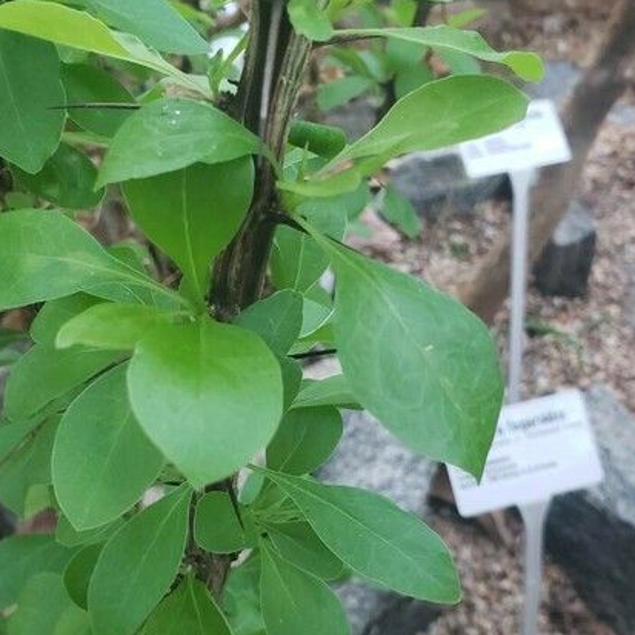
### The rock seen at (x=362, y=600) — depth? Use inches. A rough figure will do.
The rock seen at (x=362, y=600) sits about 34 in away.

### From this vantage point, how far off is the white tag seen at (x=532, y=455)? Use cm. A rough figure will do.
Estimated at 83 cm.

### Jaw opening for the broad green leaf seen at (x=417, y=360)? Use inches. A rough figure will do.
Approximately 2 in.

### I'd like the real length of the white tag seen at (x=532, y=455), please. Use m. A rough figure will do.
I'd guess 0.09 m.

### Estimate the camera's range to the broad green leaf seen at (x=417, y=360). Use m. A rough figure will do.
0.48 m from the camera.

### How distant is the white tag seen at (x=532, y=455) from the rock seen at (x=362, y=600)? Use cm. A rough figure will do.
That's roughly 14 cm.

